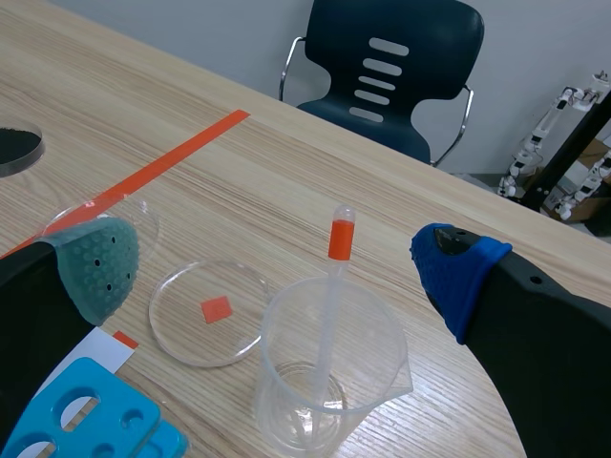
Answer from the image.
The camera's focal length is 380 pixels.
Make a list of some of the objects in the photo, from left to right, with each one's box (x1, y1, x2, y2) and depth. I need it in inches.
- orange tape strip: [0, 110, 249, 259]; 13.5 in
- clear petri dish: [0, 114, 45, 178]; 14.5 in
- clear petri dish: [38, 197, 159, 262]; 13.6 in
- orange tape strip: [113, 331, 138, 350]; 10.3 in
- clear petri dish: [149, 260, 270, 367]; 11.4 in
- red square piece: [200, 296, 232, 323]; 11.6 in
- clear plastic beaker: [254, 278, 412, 457]; 11.1 in
- dark blue chair: [280, 0, 484, 166]; 39.6 in
- orange tape strip: [328, 219, 355, 261]; 7.9 in

